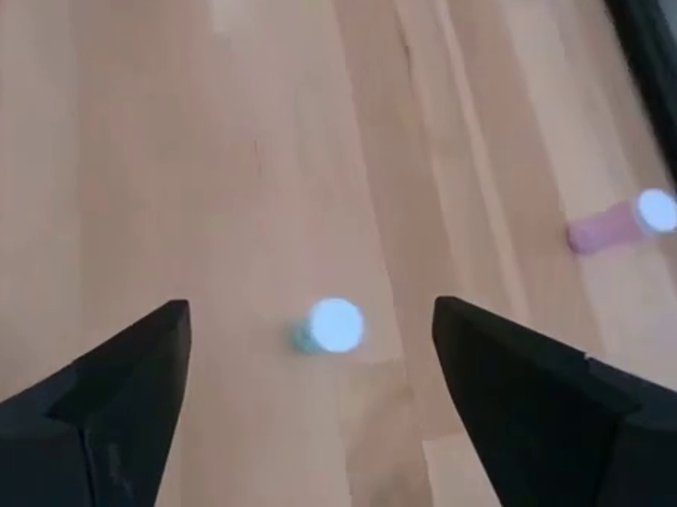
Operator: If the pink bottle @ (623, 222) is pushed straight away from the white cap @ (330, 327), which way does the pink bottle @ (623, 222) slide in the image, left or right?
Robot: Right
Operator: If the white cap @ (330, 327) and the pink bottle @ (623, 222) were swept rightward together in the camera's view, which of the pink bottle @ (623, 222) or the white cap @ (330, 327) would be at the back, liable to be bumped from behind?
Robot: The white cap
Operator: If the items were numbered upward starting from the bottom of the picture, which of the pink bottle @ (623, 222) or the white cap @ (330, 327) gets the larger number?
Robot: The pink bottle
